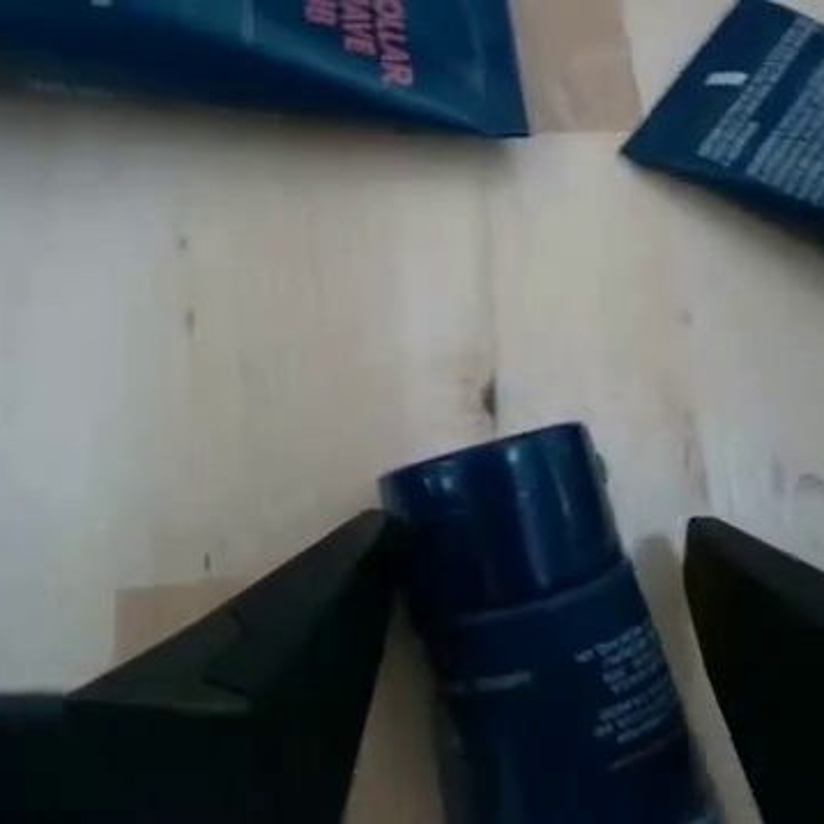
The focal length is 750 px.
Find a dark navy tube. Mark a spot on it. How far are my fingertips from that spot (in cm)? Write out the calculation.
Where the fingertips would meet: pixel (540, 545), depth ≈ 10.9 cm
Dark navy tube: pixel (571, 737), depth ≈ 8.0 cm
Forward = object depth - fingertip depth = 8.0 - 10.9 = -2.9 cm
Right of the fingertips ≈ 0.1 cm
Down from the fingertips ≈ 1.6 cm
Straight-line distance = √(forward² + right² + down²) = √((-2.9)² + 0.1² + 1.6²) = 3.3 cm
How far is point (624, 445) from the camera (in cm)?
11.1
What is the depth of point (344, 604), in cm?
8.0
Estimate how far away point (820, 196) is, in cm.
11.4
